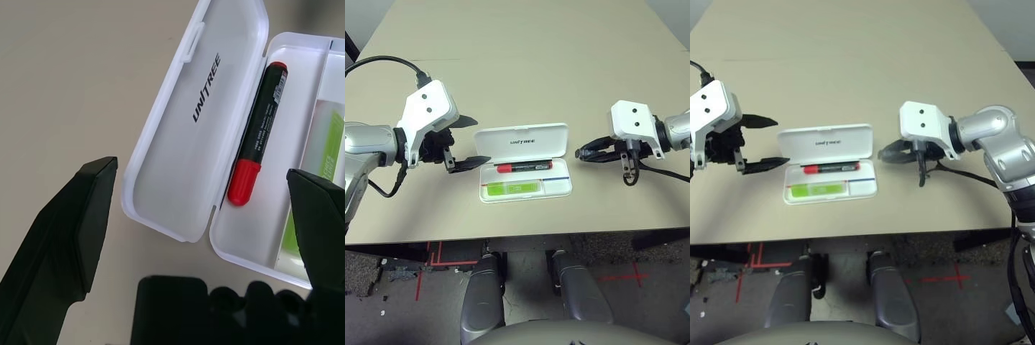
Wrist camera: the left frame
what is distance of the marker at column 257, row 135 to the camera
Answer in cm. roughly 23.0 cm
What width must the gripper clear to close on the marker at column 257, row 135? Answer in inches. roughly 0.7 in
